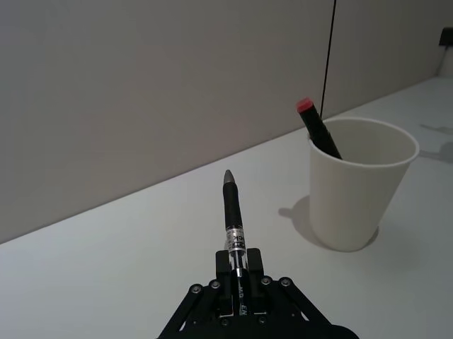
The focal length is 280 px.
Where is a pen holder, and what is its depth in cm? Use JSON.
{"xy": [357, 182], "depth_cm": 21.9}
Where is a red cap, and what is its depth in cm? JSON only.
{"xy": [304, 105], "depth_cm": 22.3}
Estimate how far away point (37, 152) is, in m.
0.290
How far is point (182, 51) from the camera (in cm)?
32.9
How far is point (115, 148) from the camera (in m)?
0.336
